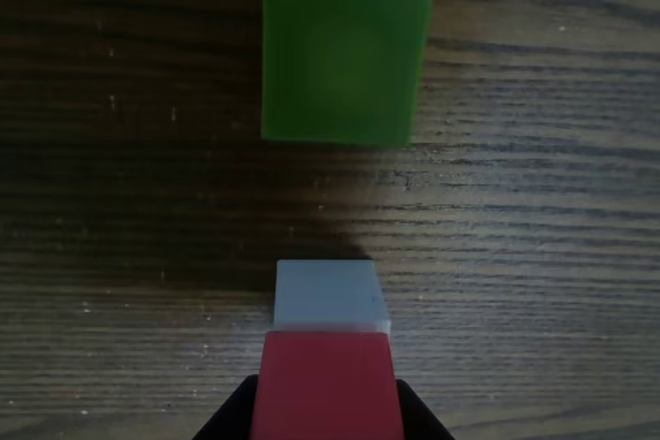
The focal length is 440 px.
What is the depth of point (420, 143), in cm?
10.3
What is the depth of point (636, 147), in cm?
10.7
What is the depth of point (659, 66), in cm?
9.8
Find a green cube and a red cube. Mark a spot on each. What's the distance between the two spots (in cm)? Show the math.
Green cube: at (343, 45), depth ≈ 6.4 cm
Red cube: at (327, 428), depth ≈ 7.2 cm
Gap across the image ≈ 6.0 cm
Depth gap = 7.2 − 6.4 = 0.8 cm
Straight-line distance = √(gap across the image² + depth gap²) = √(6.0² + 0.8²) = 6.1 cm
